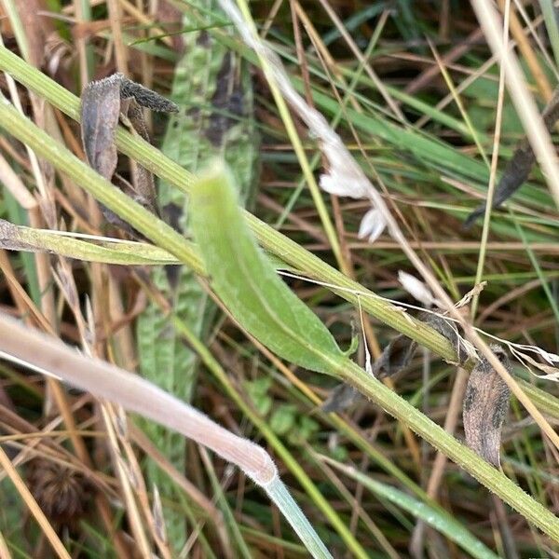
What's the camera depth reading for the withered brown leaf at pixel (103, 131) in meters? Answer: 0.176 m, roughly.
Is the pale green leaf sheath at pixel (253, 279) more in the foreground than the white grass flower at pixel (416, 289)? Return a boolean. Answer: true
How far off is the spot at pixel (252, 460) from whoever took this picture in meters? Answer: The spot at pixel (252, 460) sits about 0.162 m away.
Say whether the spot at pixel (469, 355) is located less than 0.4 m from the camera that shot this. Return a boolean. Answer: true
In the actual world, the white grass flower at pixel (416, 289) is how far from the withered brown leaf at pixel (103, 131) in meters? Answer: approx 0.058 m
i need the depth for the spot at pixel (12, 330)
(Unit: meters) Answer: I'd estimate 0.127 m.
At what distance from the camera does the spot at pixel (77, 365) appear in meters? Answer: Depth: 0.130 m.
